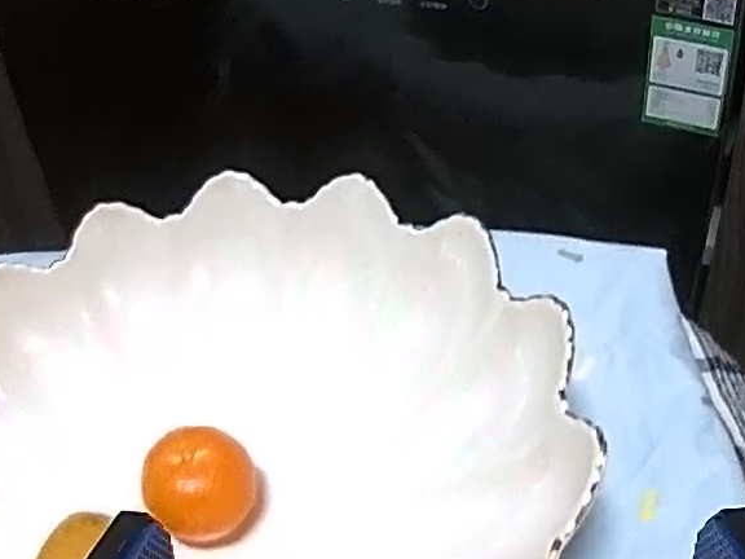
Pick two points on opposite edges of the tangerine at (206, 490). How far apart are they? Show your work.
Actual size ≈ 4.6 cm
Endpoints: (157, 441), (243, 527)
Size in pixels = √((243 - 157)² + (527 - 441)²) = 122 px
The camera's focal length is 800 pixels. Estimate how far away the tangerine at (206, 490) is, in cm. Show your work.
Distance from the camera = focal length · actual size / size in pixels = 800 · 4.6 / 122 = 30.2 cm
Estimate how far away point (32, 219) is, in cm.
72.7
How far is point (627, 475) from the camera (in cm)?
30.6
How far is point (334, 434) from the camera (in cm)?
33.4
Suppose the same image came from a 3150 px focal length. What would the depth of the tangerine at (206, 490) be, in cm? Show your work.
Distance from the camera = focal length · actual size / size in pixels = 3150 · 4.6 / 122 = 118.8 cm
